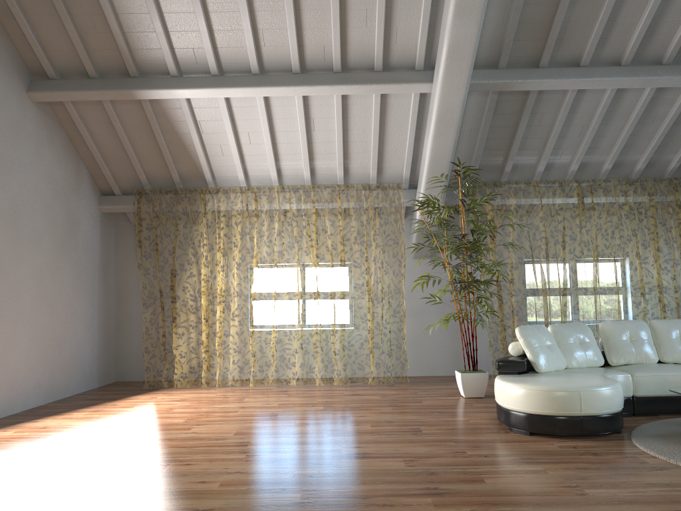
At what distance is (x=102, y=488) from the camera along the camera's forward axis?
10.7ft

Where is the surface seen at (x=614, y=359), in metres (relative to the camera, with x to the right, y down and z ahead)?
(2.53, 0.96, 5.45)

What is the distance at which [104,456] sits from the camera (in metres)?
3.98

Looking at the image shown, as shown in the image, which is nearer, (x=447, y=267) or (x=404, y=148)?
(x=447, y=267)

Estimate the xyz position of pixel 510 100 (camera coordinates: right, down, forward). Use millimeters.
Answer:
(1904, -1740, 6608)

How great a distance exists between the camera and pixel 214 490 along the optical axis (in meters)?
3.19

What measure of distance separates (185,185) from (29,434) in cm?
391

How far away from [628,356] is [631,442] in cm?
152

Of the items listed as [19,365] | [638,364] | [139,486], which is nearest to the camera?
[139,486]

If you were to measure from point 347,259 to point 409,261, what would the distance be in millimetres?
6311

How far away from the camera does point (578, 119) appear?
6877mm

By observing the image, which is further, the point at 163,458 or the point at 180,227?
the point at 180,227

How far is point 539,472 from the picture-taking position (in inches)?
134

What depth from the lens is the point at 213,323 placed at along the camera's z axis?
16.0 meters

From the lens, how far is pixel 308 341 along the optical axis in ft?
48.6

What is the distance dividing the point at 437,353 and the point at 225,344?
885cm

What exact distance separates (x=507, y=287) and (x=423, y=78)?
7.81 metres

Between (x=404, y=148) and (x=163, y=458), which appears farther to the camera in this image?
(x=404, y=148)

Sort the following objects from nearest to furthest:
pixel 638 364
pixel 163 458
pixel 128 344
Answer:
1. pixel 163 458
2. pixel 638 364
3. pixel 128 344

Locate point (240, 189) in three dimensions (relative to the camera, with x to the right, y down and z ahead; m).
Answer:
(-2.72, -1.78, 16.03)

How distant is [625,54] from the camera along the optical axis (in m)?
6.04

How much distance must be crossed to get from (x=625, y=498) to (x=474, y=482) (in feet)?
2.45

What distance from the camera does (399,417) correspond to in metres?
5.19
